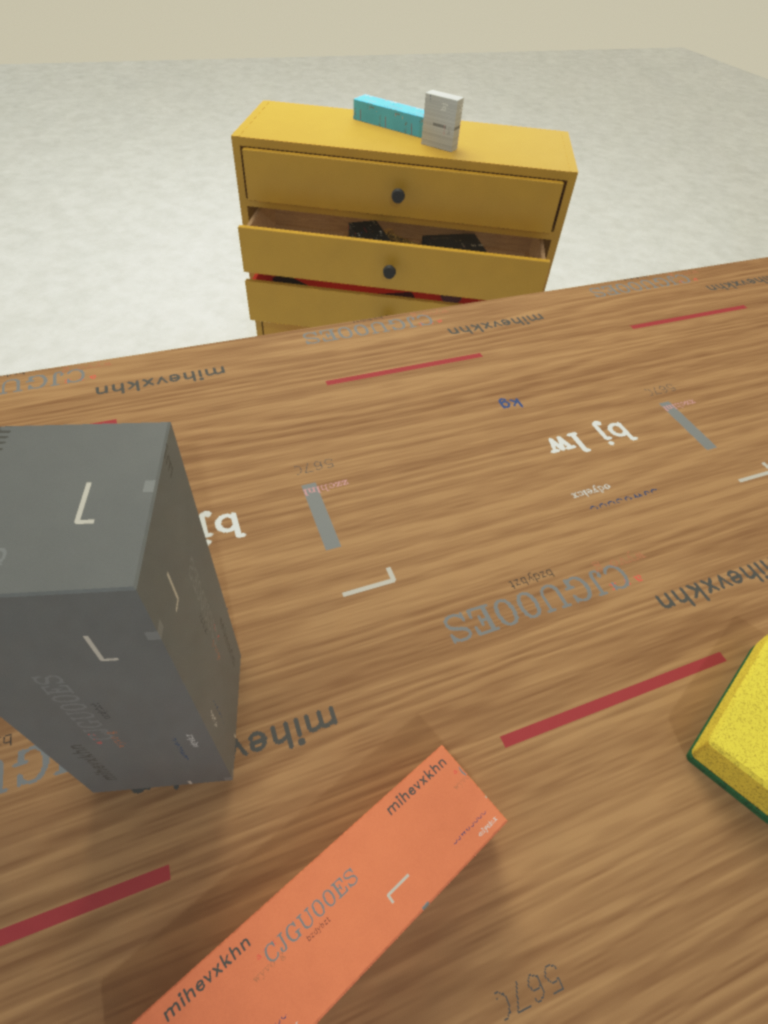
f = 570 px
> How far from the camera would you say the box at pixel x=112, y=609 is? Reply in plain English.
Approximately 17.1 cm.
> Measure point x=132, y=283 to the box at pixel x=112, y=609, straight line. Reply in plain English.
approx 204.1 cm
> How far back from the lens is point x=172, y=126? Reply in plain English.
289.1 cm.
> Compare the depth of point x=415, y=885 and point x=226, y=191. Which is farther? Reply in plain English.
It's point x=226, y=191.
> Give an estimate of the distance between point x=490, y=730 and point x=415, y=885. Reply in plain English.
Roughly 10.2 cm in a straight line.
